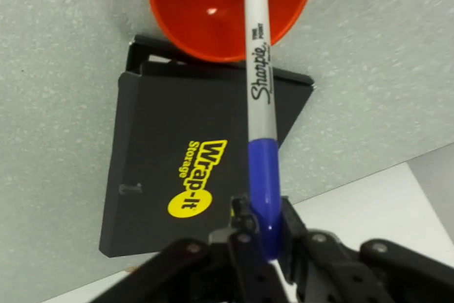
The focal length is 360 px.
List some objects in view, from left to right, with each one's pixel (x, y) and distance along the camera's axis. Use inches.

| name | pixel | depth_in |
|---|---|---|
| black cardboard box | [179, 159] | 13.4 |
| red bowl | [208, 30] | 9.6 |

